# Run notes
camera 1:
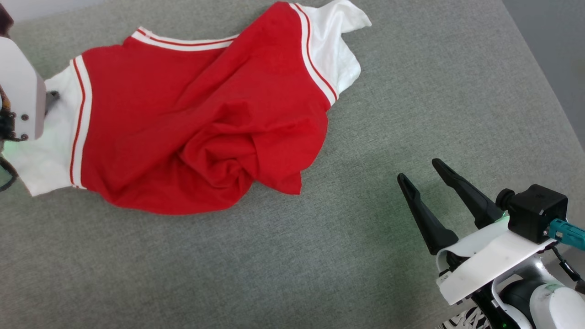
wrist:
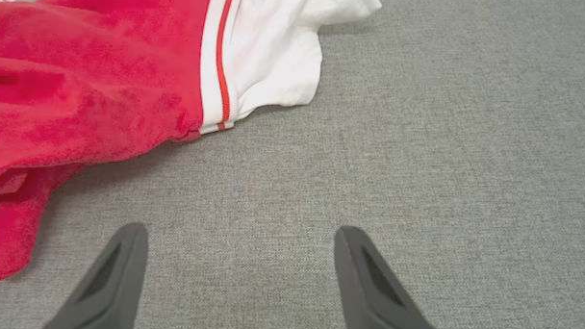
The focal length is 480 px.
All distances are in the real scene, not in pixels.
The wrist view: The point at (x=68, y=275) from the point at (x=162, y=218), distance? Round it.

Somewhere around 5 centimetres.

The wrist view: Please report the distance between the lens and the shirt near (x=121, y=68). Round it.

About 23 centimetres.

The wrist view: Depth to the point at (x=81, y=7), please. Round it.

The depth is 27 centimetres.

